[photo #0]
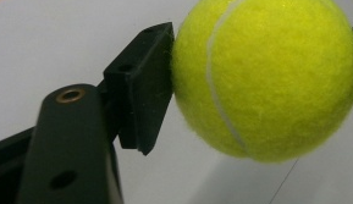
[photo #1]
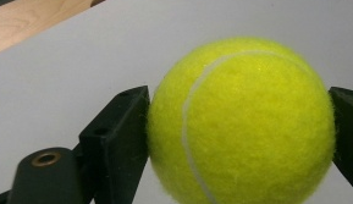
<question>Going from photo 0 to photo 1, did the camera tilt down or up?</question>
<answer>up</answer>
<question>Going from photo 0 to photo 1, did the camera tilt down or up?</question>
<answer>up</answer>
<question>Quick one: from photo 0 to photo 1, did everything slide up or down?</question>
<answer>down</answer>
